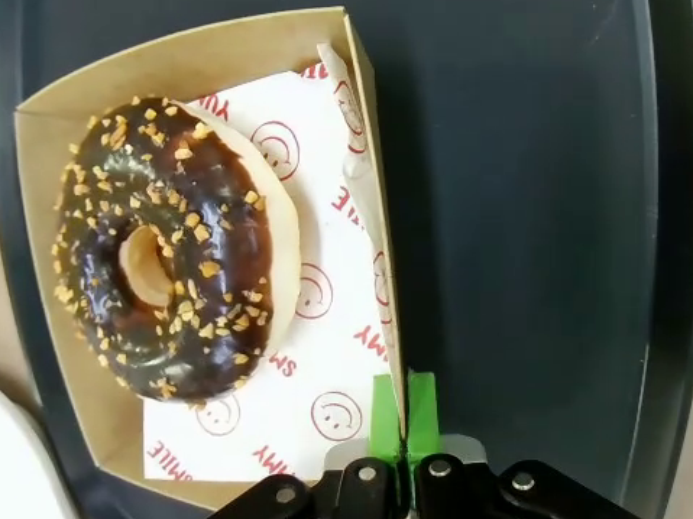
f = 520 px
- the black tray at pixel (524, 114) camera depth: 14.4 cm.
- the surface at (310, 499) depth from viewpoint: 9.3 cm.
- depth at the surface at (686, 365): 14.1 cm.
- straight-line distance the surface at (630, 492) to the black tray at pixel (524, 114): 13.9 cm.
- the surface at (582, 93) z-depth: 13.7 cm.
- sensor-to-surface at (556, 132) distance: 14.2 cm.
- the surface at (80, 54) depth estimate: 18.1 cm.
